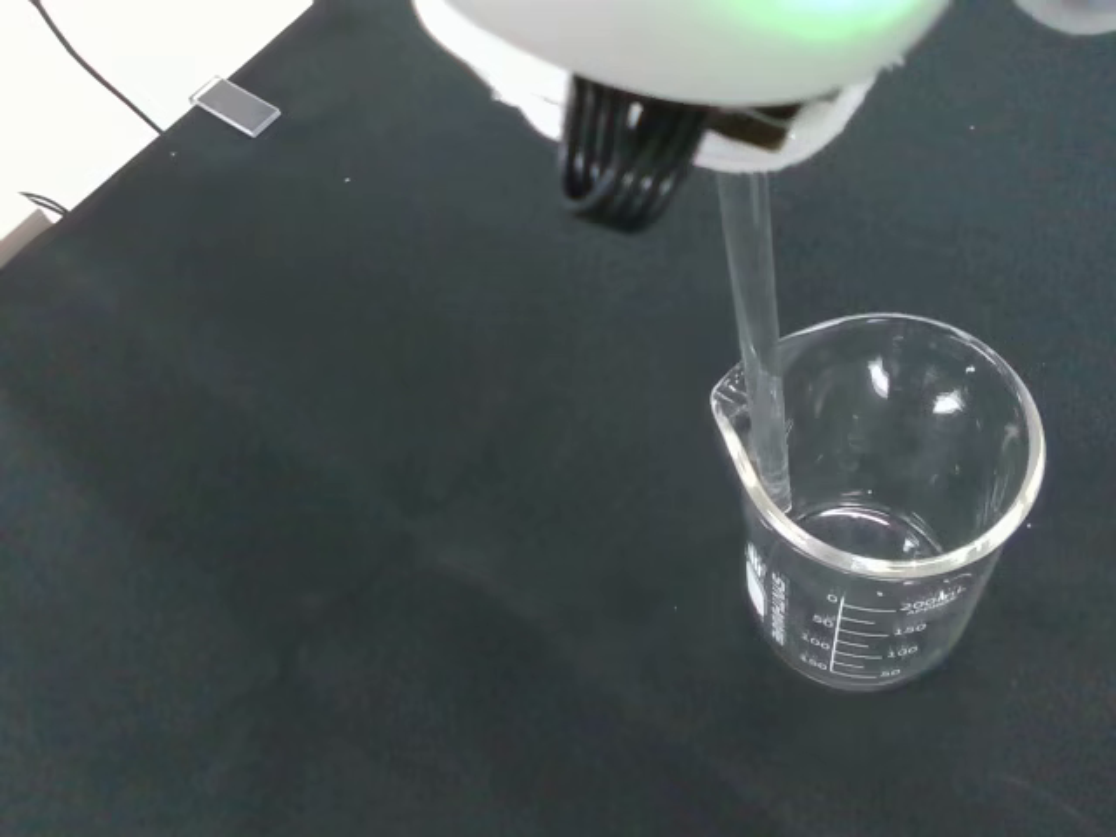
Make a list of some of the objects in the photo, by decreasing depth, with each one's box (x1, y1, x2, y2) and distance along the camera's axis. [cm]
- small glass slide: [190, 77, 281, 138]; 49.5 cm
- clear glass beaker: [711, 314, 1045, 691]; 29.0 cm

